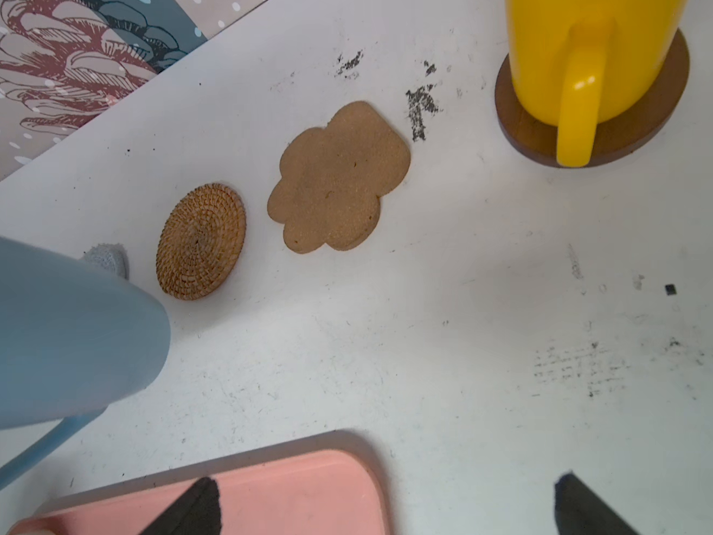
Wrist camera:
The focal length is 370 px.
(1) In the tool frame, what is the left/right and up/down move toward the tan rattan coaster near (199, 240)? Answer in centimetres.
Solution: The sideways and vertical offset from the gripper's axis to the tan rattan coaster near (199, 240) is 17.6 centimetres to the left and 2.8 centimetres down.
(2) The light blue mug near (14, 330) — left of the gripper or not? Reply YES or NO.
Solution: YES
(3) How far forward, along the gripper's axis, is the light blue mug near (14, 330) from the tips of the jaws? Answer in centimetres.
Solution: Ignoring sideways offset, the light blue mug near (14, 330) is ahead of the fingertips along the tool axis by 6.1 centimetres.
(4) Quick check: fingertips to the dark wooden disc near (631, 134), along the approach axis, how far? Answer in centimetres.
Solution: Looking down the gripper's axis, the fingertips are behind the dark wooden disc near (631, 134) by 16.7 centimetres.
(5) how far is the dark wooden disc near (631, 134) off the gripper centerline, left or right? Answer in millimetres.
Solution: The off-center distance of the dark wooden disc near (631, 134) from the gripper centerline is 142 millimetres to the right.
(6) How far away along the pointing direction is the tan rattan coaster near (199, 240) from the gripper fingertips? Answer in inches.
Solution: In the gripper's forward direction, the gap from the tips to the tan rattan coaster near (199, 240) measures 10.2 inches.
